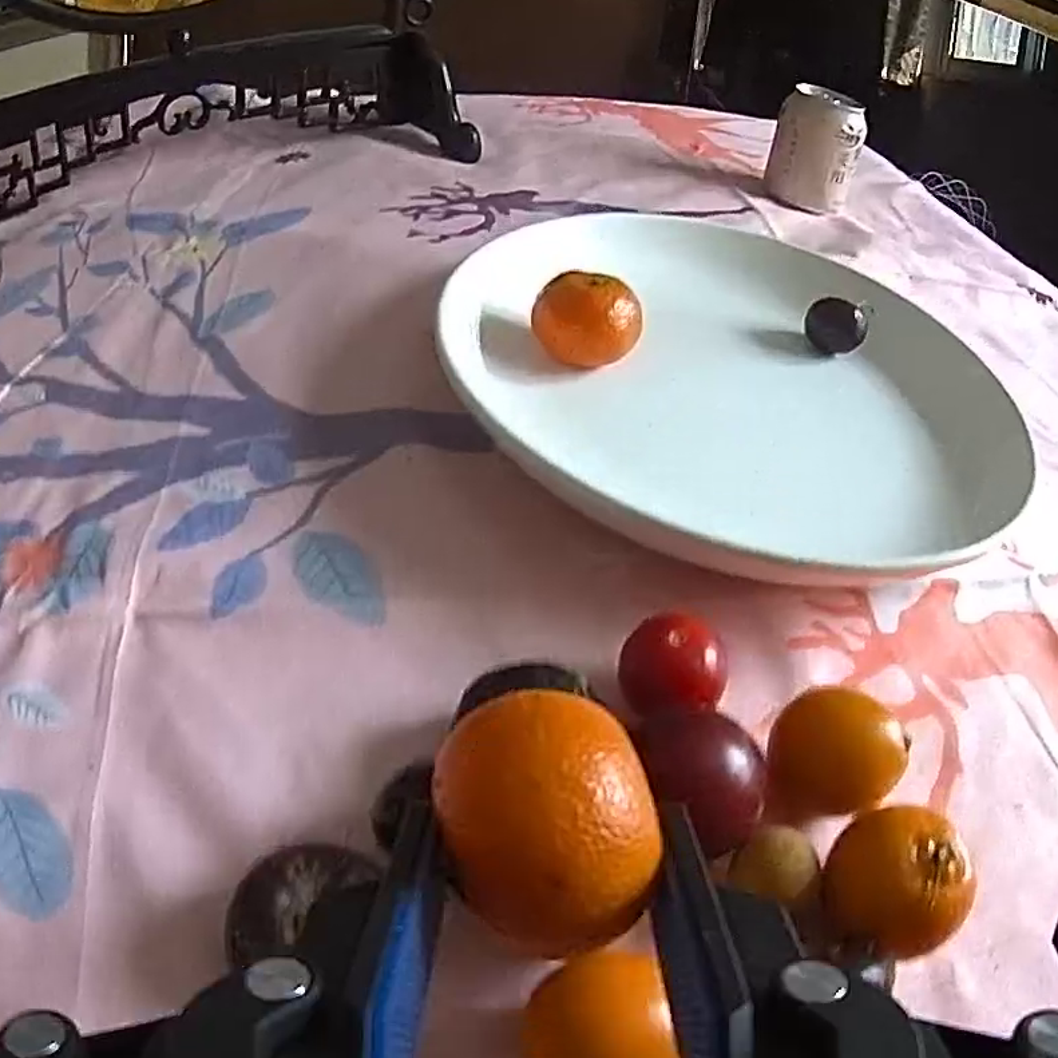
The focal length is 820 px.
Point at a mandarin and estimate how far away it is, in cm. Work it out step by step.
Location: (585, 316)
Opposite edges: (530, 321), (644, 321)
Size in the image = 644 - 530 = 114 px
Actual size ≈ 4.6 cm
Distance from the camera = focal length · actual size / size in the image = 820 · 4.6 / 114 = 33.1 cm
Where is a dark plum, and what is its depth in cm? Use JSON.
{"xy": [835, 323], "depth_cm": 35.6}
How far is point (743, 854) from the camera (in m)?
0.191
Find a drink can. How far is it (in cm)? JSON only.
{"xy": [816, 146], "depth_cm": 49.2}
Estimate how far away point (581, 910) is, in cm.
10.3
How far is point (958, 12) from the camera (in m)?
1.887
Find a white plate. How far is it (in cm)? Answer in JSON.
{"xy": [809, 515], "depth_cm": 28.9}
